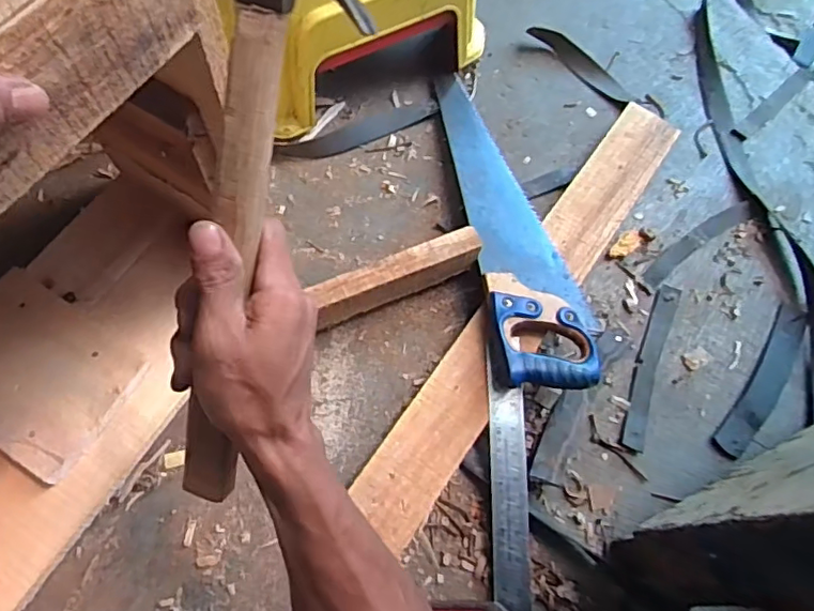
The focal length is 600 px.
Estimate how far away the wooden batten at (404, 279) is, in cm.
68.7
